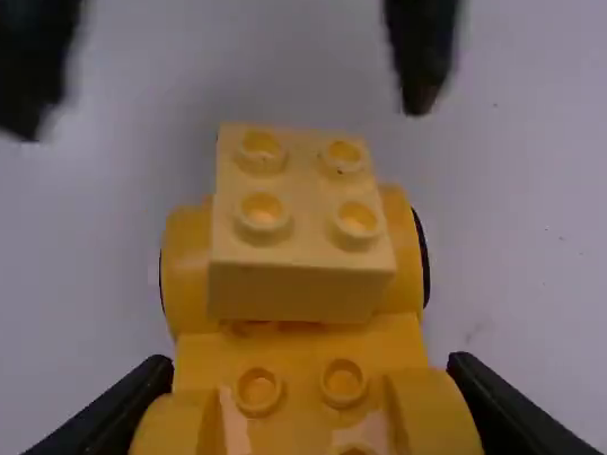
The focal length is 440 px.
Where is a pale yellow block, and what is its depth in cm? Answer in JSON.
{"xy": [293, 218], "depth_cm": 7.8}
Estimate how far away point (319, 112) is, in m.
0.173
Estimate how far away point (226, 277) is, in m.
0.073
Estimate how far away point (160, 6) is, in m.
0.244
